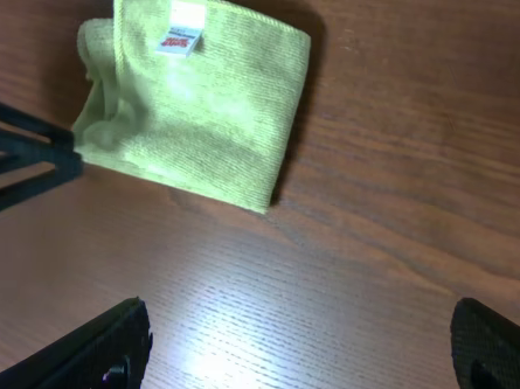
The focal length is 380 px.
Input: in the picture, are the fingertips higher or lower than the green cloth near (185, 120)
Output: lower
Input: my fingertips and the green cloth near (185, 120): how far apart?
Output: roughly 204 mm
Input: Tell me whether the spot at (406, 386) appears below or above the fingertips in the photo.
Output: below
